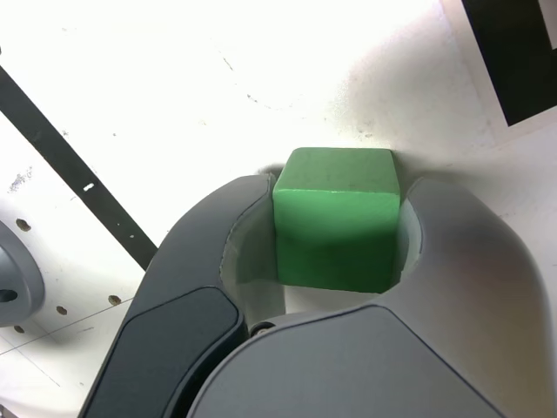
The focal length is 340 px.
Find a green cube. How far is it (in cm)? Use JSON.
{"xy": [338, 219], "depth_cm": 10.4}
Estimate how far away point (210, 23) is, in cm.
12.6
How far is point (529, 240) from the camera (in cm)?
14.0
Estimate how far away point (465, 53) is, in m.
0.113
